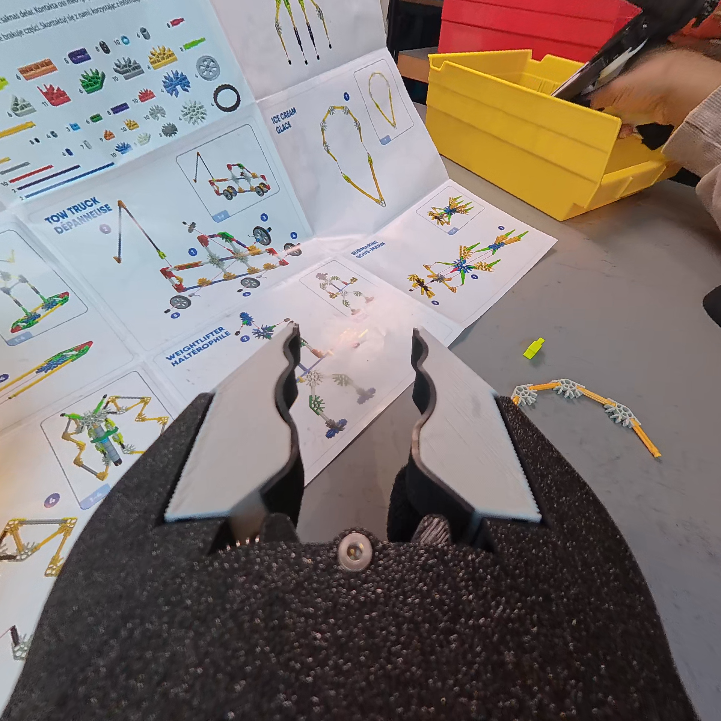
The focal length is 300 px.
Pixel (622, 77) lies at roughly 13.5 inches from the camera.
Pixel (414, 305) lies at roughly 10.2 inches from the camera.
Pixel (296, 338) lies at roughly 5.1 inches from the camera.
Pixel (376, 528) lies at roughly 6.2 inches from the camera.
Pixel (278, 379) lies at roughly 3.9 inches from the camera.
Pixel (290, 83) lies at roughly 10.3 inches from the camera.
